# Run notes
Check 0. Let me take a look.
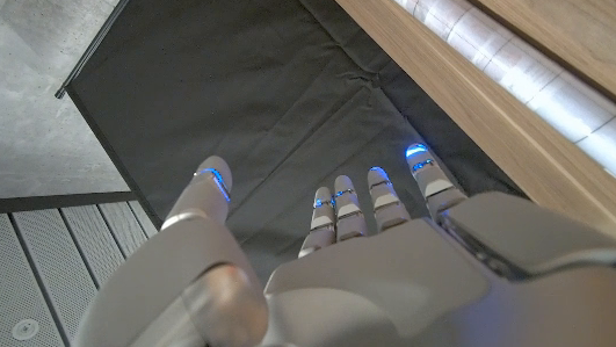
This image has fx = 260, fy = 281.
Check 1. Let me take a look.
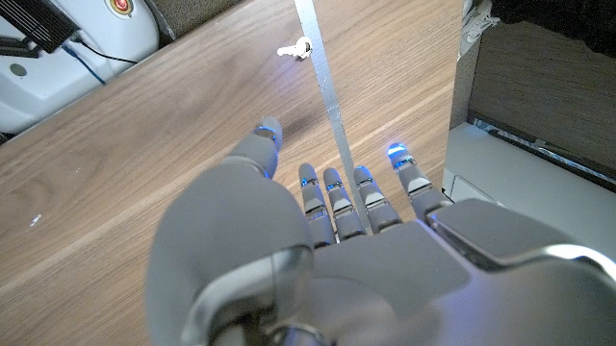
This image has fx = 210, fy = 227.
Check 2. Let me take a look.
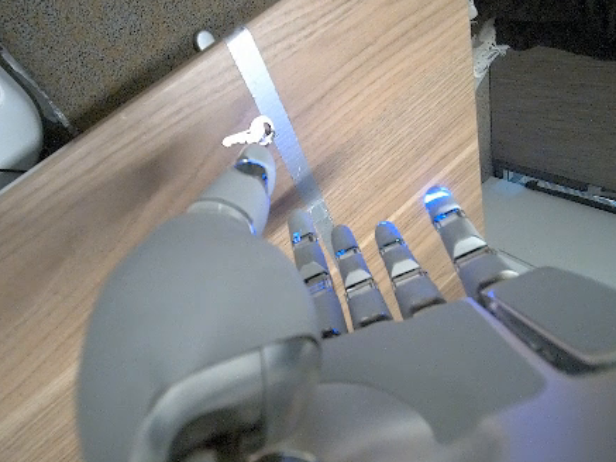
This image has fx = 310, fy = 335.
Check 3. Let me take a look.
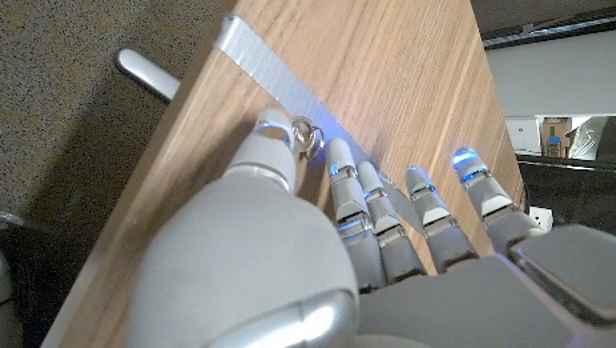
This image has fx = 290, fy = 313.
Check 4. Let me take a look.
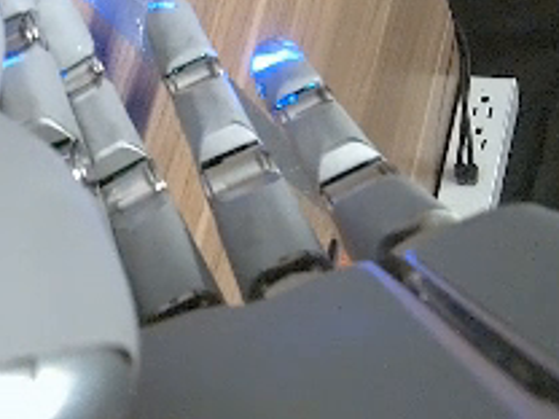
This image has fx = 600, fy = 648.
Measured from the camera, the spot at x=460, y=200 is 68.7 cm away.
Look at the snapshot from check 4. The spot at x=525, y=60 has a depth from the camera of 85.5 cm.
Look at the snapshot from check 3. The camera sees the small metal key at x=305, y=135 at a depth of 17.9 cm.
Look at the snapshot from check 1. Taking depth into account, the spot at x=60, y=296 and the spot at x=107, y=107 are 28.4 cm apart.
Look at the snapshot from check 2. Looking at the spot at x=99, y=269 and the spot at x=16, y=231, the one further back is the spot at x=99, y=269.
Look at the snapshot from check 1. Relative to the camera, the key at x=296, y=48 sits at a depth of 24.3 cm.
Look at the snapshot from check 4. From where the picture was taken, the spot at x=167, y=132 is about 22.6 cm away.
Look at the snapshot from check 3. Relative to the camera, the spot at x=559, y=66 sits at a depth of 137.4 cm.
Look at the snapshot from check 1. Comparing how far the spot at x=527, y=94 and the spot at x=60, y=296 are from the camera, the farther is the spot at x=527, y=94.
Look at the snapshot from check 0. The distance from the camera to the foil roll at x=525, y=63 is 25.2 cm.
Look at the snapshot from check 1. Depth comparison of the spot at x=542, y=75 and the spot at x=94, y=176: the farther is the spot at x=542, y=75.
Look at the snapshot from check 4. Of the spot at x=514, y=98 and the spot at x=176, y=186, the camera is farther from the spot at x=514, y=98.
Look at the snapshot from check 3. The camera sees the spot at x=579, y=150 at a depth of 137.0 cm.
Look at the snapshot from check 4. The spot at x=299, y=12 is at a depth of 31.9 cm.
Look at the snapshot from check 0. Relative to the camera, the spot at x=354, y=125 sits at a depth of 65.2 cm.
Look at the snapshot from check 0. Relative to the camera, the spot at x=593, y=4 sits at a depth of 19.5 cm.
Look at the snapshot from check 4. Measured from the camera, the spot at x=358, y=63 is 41.3 cm away.
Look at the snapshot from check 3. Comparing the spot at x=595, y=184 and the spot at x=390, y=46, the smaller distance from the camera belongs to the spot at x=390, y=46.
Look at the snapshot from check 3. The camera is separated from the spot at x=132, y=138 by 93.2 cm.
